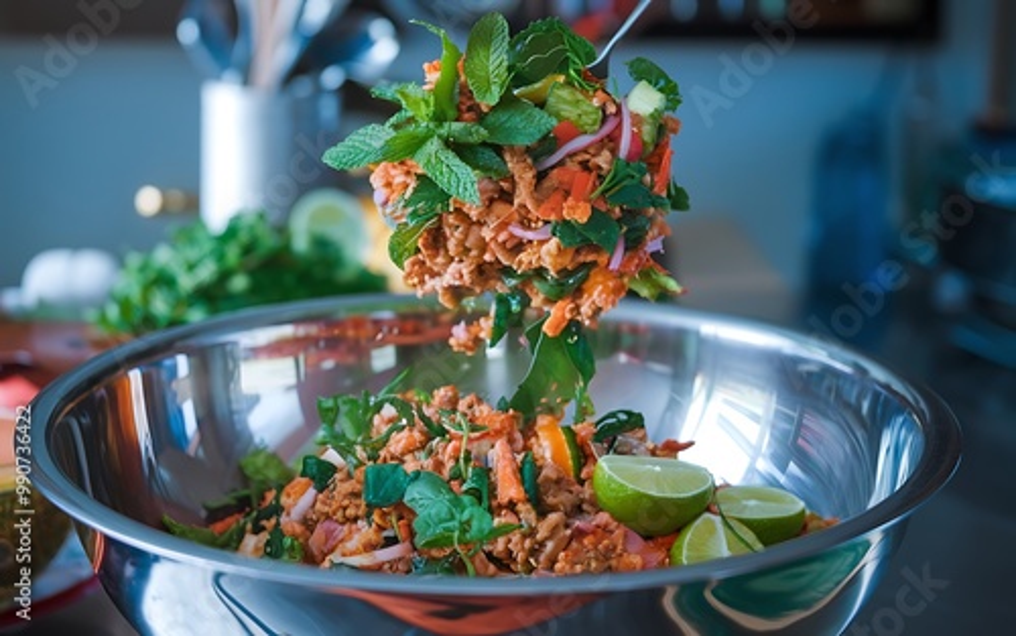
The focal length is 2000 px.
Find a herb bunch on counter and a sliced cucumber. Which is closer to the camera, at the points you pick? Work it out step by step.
Herb bunch on counter: at (226, 275), depth ~ 120.9 cm
Sliced cucumber: at (647, 110), depth ~ 80.2 cm
Depths: 80.2 < 120.9
Answer: sliced cucumber
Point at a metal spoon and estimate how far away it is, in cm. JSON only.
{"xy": [356, 47], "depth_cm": 147.6}
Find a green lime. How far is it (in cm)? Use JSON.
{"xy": [651, 492], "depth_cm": 79.3}
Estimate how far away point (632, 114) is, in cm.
80.2
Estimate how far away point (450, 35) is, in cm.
180.7
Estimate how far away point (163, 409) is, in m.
0.885
